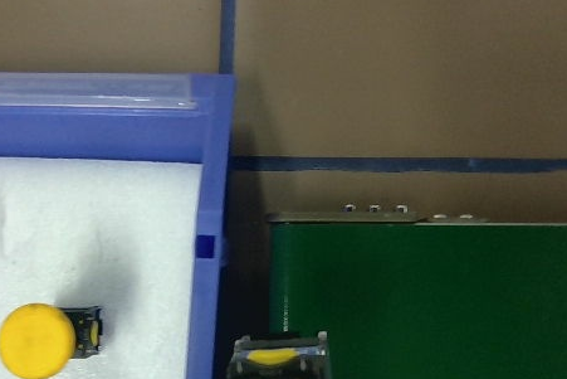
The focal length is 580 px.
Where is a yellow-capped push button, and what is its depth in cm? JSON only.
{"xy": [37, 343], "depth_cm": 29.1}
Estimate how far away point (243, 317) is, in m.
0.384
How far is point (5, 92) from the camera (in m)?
0.346
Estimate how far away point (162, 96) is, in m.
0.338
